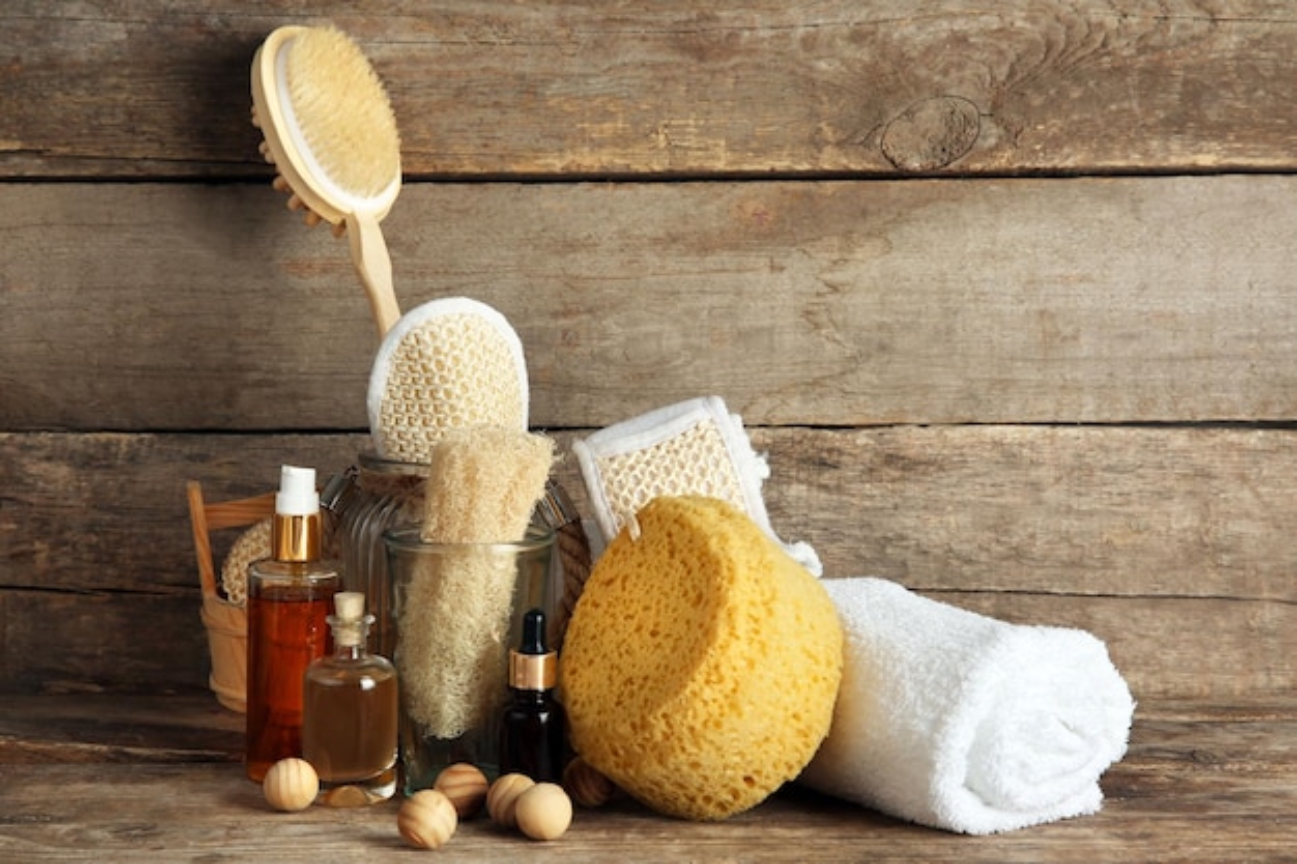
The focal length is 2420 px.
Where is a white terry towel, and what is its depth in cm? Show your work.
Location: (968, 715)
Edge pixels: (840, 690), (1121, 749)
Apparent size = √((1121 - 840)² + (749 - 690)²) = 287 px
Real size ≈ 14.0 cm
Distance = focal length × real size / apparent size = 2420 × 14.0 / 287 = 118.0 cm
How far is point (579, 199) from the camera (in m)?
1.44
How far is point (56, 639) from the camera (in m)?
1.46
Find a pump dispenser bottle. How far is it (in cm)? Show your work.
Location: (284, 622)
Edge pixels: (260, 780), (305, 469)
Apparent size = √((305 - 260)² + (780 - 469)²) = 314 px
Real size ≈ 16.0 cm
Distance = focal length × real size / apparent size = 2420 × 16.0 / 314 = 123.3 cm
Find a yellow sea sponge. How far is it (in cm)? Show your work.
Location: (701, 661)
Edge pixels: (693, 496), (701, 819)
Apparent size = √((701 - 693)² + (819 - 496)²) = 323 px
Real size ≈ 15.6 cm
Distance = focal length × real size / apparent size = 2420 × 15.6 / 323 = 116.9 cm
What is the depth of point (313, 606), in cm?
123.3
